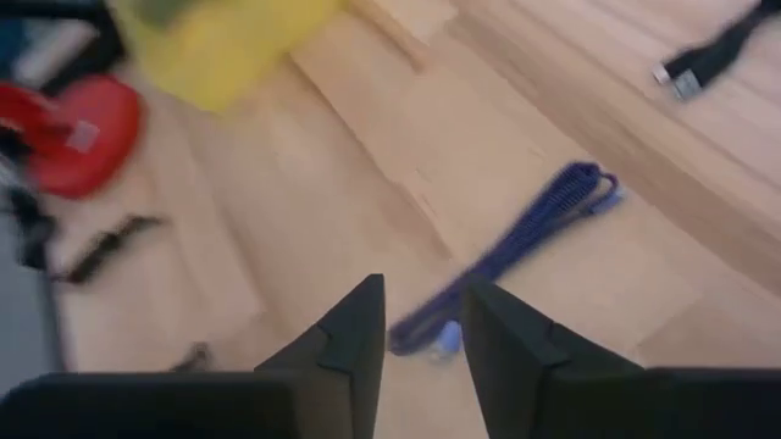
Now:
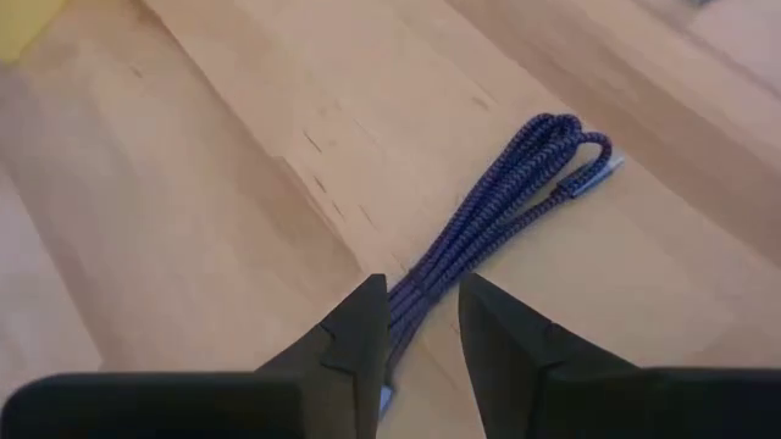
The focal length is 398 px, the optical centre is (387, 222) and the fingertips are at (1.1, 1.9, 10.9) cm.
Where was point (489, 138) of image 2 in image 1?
[540, 175]
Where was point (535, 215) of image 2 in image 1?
[567, 223]
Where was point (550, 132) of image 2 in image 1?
[580, 172]
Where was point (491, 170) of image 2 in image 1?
[540, 193]
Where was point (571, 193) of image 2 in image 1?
[592, 210]
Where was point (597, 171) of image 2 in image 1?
[609, 197]
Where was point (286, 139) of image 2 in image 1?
[403, 172]
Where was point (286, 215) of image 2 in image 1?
[400, 217]
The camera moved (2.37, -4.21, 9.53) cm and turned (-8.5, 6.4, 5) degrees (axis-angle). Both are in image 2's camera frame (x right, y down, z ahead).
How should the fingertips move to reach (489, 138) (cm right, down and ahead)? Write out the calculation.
Match in image 1: (540, 175)
Lens distortion: small
Corrected for the turn = (540, 175) rotated by (8.5, -6.4, -5) degrees = (488, 105)
Parallax in y = 105 - 138 = -33 px
Pixels from centre = 105 - 222 = -117 px
Depth = (focal length × move down - pixels from centre × move ahead) / parallax = (398 × (-4.21) - (-117) × 9.53) / (-33) = (-1675.58 - (-1115.01)) / (-33) = -560.57 / (-33) = 17.0 cm
Right of the camera = (x - centre x) × depth / focal length = (489 - 387) × 17.0 / 398 = 4.4 cm
Down from the camera = (y - centre y) × depth / focal length = (138 - 222) × 17.0 / 398 = -3.6 cm
Offset = (right, down, depth) - fingertips = (4.4, -3.6, 17.0) - (1.1, 1.9, 10.9) = (3.3, -5.5, 6.1) cm
Would the fingertips close on that exact spot? no
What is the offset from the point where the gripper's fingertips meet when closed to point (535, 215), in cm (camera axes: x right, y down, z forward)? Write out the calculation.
Match in image 1: (567, 223)
Lens distortion: small
Corrected for the turn = (567, 223) rotated by (8.5, -6.4, -5) degrees = (515, 151)
Parallax in y = 151 - 215 = -64 px
Pixels from centre = 151 - 222 = -71 px
Depth = (focal length × move down - pixels from centre × move ahead) / parallax = (398 × (-4.21) - (-71) × 9.53) / (-64) = (-1675.58 - (-676.63)) / (-64) = -998.95 / (-64) = 15.6 cm
Right of the camera = (x - centre x) × depth / focal length = (535 - 387) × 15.6 / 398 = 5.8 cm
Down from the camera = (y - centre y) × depth / focal length = (215 - 222) × 15.6 / 398 = -0.3 cm
Offset = (right, down, depth) - fingertips = (5.8, -0.3, 15.6) - (1.1, 1.9, 10.9) = (4.7, -2.2, 4.7) cm
Would the fingertips close on that exact spot? no
